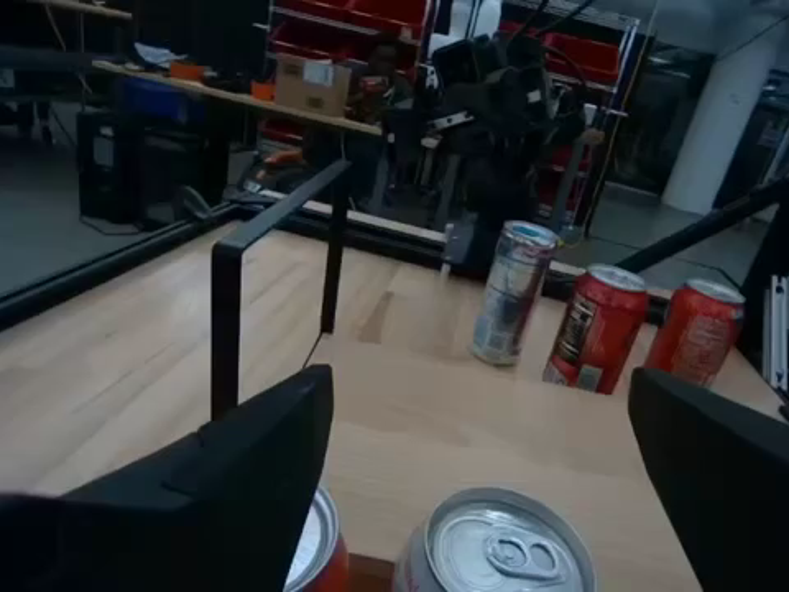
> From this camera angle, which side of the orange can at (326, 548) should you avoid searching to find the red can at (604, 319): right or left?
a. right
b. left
b. left
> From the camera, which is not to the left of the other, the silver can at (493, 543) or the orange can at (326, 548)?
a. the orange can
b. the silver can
b. the silver can
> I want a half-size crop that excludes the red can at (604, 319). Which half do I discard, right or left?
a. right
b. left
a. right
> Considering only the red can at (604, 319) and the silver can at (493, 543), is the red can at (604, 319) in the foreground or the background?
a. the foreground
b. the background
b. the background
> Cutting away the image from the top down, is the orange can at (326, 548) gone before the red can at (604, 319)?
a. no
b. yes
a. no
